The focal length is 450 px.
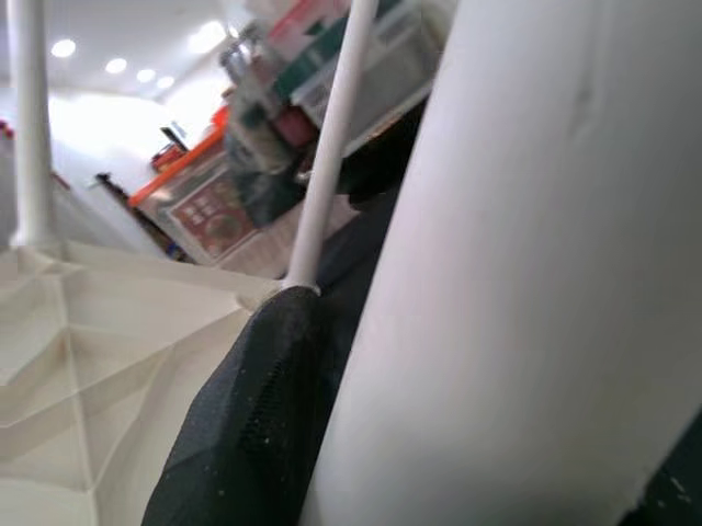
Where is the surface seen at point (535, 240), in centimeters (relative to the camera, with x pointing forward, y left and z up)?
(5.8, -2.4, 0.3)

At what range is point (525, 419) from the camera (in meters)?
0.063

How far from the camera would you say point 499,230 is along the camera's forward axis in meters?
0.060

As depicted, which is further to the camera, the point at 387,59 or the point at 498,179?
the point at 387,59

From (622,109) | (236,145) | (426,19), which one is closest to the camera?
(622,109)

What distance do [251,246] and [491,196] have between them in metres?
1.226

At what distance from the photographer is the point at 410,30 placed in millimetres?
832

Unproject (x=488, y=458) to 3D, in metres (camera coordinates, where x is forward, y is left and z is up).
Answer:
(0.064, -0.019, -0.029)

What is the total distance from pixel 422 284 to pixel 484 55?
0.035m

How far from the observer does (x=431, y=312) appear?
0.067 metres

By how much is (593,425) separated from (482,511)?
0.020 metres

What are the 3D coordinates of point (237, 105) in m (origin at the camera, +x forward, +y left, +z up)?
(1.204, 0.314, 0.417)

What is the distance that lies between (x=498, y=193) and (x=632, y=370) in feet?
0.098

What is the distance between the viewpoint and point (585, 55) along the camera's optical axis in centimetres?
5.5

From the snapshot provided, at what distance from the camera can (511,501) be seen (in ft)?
0.210

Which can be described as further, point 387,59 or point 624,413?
point 387,59

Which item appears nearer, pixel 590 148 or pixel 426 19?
pixel 590 148

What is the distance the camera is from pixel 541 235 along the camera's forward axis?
5.8 cm

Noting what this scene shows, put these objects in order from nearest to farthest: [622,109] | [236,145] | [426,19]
[622,109] → [426,19] → [236,145]

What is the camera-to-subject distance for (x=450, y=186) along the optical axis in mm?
65

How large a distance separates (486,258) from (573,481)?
0.112ft

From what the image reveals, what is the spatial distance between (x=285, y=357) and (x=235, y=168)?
46.68 inches

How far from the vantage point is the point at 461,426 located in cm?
6.5
